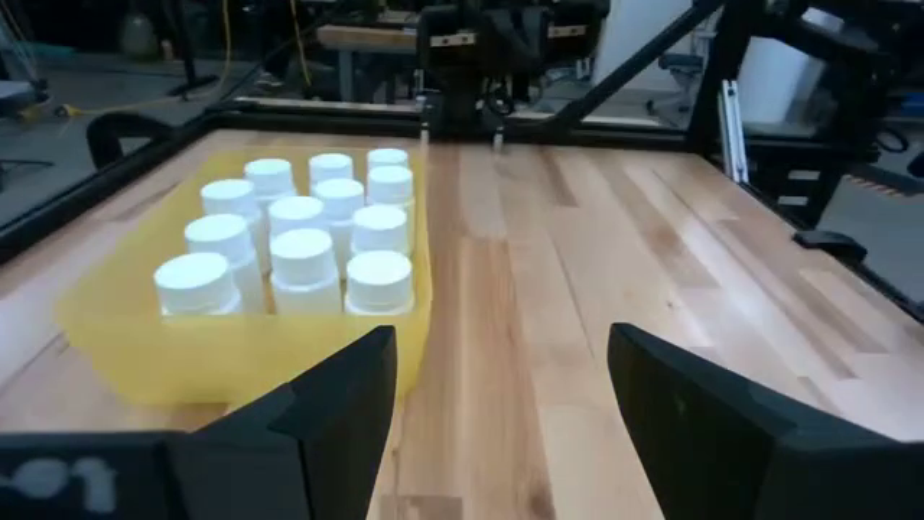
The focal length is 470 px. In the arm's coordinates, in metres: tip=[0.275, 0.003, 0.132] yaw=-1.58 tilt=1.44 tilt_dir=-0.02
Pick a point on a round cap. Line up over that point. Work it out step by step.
Round cap: pixel (194, 280)
Spot straight below the gripper: below the image
Error right in the image: about -0.144 m
Error up in the image: about 0.116 m
Image right, in the arm's axes = (cos(yaw), sin(yaw)) = (cos(-1.58), sin(-1.58)) = (-0.009, -1.000)
Image up, in the arm's axes = (-sin(yaw), cos(yaw)) = (1.000, -0.009)
Move = error right * image right + error up * image up = -0.144 * (-0.009, -1.000) + 0.116 * (1.000, -0.009) = (0.117, 0.143) m
Target = tip + move = (0.275, 0.003) + (0.117, 0.143) = (0.392, 0.146) m
Length of the move = sqrt(0.117^2 + 0.143^2) = 0.185 m
Already lined up (within 0.02 m)? 0.185 >= 0.02, so no
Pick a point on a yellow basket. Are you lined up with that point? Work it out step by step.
Yellow basket: pixel (178, 360)
Spot straight below the gripper: below the image
Error right in the image: about -0.148 m
Error up in the image: about 0.095 m
Image right, in the arm's axes = (cos(yaw), sin(yaw)) = (cos(-1.58), sin(-1.58)) = (-0.009, -1.000)
Image up, in the arm's axes = (-sin(yaw), cos(yaw)) = (1.000, -0.009)
Move = error right * image right + error up * image up = -0.148 * (-0.009, -1.000) + 0.095 * (1.000, -0.009) = (0.096, 0.147) m
Target = tip + move = (0.275, 0.003) + (0.096, 0.147) = (0.371, 0.150) m
Length of the move = sqrt(0.096^2 + 0.147^2) = 0.176 m
Lined up (within 0.02 m)? 0.176 >= 0.02, so no
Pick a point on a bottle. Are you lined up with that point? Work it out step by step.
Bottle: pixel (306, 276)
Spot straight below the gripper: below the image
Error right in the image: about -0.096 m
Error up in the image: about 0.142 m
Image right, in the arm's axes = (cos(yaw), sin(yaw)) = (cos(-1.58), sin(-1.58)) = (-0.009, -1.000)
Image up, in the arm's axes = (-sin(yaw), cos(yaw)) = (1.000, -0.009)
Move = error right * image right + error up * image up = -0.096 * (-0.009, -1.000) + 0.142 * (1.000, -0.009) = (0.143, 0.095) m
Target = tip + move = (0.275, 0.003) + (0.143, 0.095) = (0.418, 0.098) m
Length of the move = sqrt(0.143^2 + 0.095^2) = 0.172 m
Lined up (within 0.02 m)? 0.172 >= 0.02, so no
